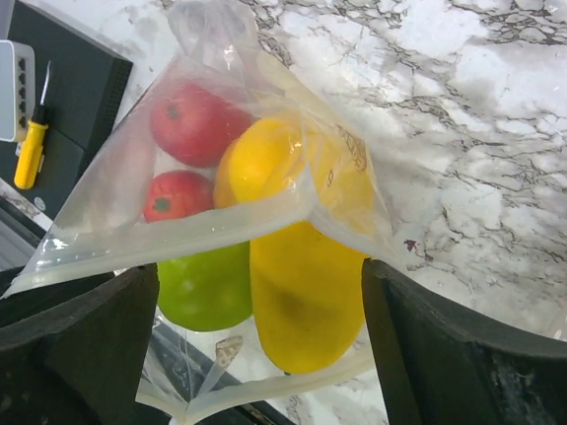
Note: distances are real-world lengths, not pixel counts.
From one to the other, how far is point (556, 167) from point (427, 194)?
0.275 feet

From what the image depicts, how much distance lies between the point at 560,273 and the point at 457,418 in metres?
0.251

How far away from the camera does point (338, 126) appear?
0.310 m

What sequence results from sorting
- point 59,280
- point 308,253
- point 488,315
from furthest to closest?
point 488,315 → point 308,253 → point 59,280

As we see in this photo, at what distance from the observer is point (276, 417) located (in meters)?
0.376

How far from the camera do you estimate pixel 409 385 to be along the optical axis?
9.8 cm

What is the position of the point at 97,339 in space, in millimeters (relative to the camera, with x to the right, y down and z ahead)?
(-47, 32, 95)

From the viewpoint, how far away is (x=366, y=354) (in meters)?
0.324

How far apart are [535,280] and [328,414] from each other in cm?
20.9

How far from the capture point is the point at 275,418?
14.83 inches

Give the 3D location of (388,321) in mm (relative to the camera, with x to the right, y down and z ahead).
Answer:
(31, 33, 116)

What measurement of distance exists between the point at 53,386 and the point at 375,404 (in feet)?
1.030

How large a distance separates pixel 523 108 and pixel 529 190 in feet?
0.184

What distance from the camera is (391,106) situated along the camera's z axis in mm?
297

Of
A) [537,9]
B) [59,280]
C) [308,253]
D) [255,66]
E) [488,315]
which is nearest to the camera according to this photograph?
[59,280]

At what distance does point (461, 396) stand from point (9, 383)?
0.262 ft

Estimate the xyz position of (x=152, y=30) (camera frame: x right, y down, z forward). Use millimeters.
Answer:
(-128, -178, 375)

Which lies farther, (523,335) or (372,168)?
(372,168)

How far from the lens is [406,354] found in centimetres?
9.9

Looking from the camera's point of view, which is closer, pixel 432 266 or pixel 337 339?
pixel 337 339

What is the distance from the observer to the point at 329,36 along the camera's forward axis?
0.309 metres

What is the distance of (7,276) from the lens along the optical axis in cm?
12.2
